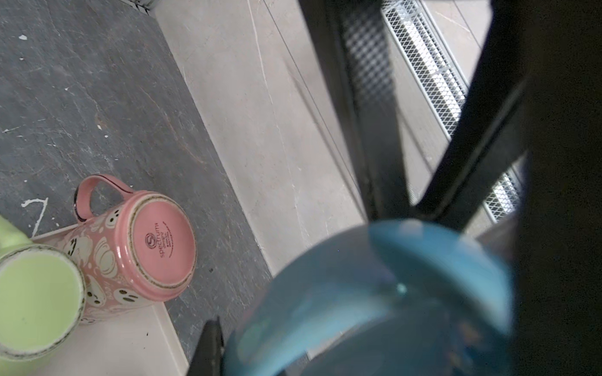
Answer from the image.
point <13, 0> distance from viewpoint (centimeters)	28.5
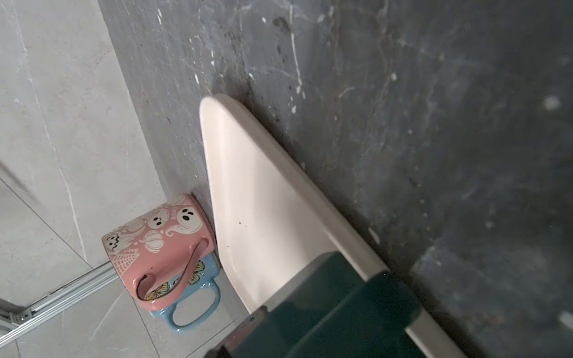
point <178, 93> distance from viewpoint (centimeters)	27.0
